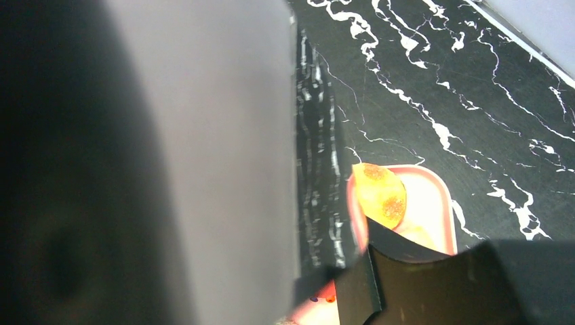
Prompt: I'd like to know the distance between the spot at pixel (460,162) and the orange macaron at (380,193).
Response: ~9.0 cm

Prompt: Tell me how far into the scene the orange macaron at (380,193) sits, measured from the camera.
Response: Close to 24.8 cm.

Prompt: am i right that the spot at pixel (363,59) is further from camera than the spot at pixel (460,162)
Response: yep

Prompt: From the camera, how far is the spot at pixel (500,17)?
Response: The spot at pixel (500,17) sits about 29.7 cm away.

Prompt: Quick one: depth of the spot at pixel (313,30)?
Response: 35.8 cm from the camera.

Prompt: depth from camera for the spot at pixel (418,219)
Response: The camera is 26.5 cm from the spot at pixel (418,219).

Prompt: Taking 10 cm as the threshold, is the spot at pixel (380,63) beyond it from the camera?
Response: yep

Prompt: how far away is the spot at pixel (499,40) from the camera in this shot
Response: That's 29.0 cm.

